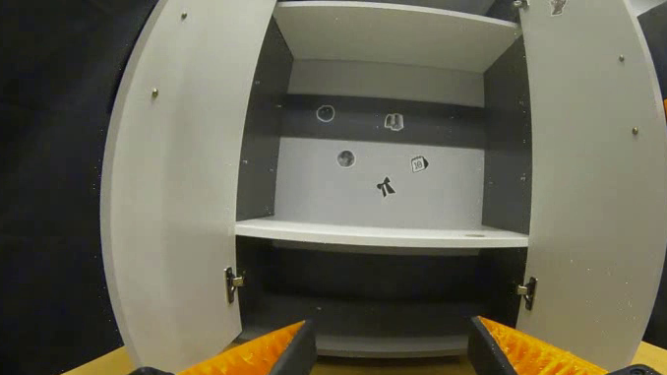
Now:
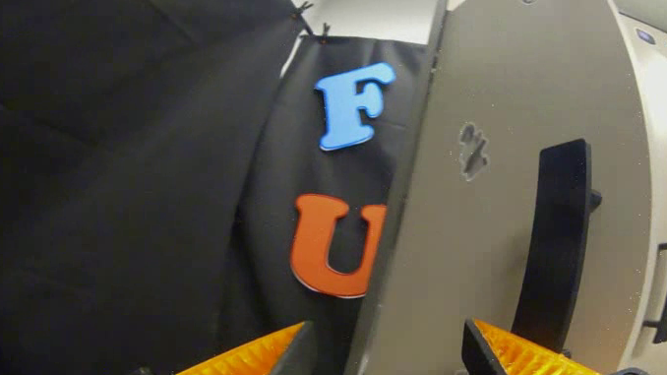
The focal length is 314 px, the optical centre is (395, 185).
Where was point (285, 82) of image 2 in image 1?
hidden
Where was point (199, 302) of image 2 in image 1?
hidden
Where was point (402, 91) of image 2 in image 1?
hidden
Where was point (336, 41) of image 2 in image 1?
out of view
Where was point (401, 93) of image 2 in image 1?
hidden
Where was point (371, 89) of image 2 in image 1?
hidden
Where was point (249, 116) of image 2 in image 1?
hidden
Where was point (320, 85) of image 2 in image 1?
hidden
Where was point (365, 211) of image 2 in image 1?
hidden
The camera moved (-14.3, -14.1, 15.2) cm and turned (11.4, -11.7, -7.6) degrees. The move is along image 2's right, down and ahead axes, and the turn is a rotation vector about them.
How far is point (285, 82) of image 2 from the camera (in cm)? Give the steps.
Match in image 1: hidden, so can't triangulate
Estimated depth ≈ 98.3 cm
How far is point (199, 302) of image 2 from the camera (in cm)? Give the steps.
Match in image 1: hidden, so can't triangulate
Estimated depth ≈ 64.4 cm
